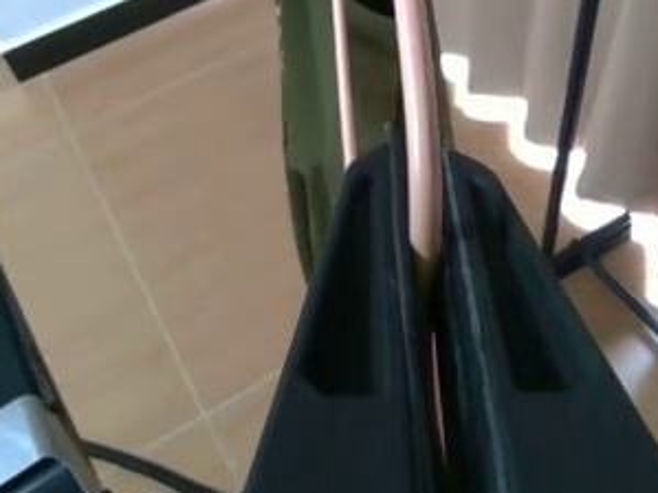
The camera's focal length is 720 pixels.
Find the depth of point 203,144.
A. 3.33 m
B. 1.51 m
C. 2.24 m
B

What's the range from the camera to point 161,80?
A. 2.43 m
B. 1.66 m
B

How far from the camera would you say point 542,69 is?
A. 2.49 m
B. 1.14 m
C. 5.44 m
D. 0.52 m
B

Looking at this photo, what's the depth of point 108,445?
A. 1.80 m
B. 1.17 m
B

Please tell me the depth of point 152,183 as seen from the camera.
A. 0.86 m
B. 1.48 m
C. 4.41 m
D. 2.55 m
B

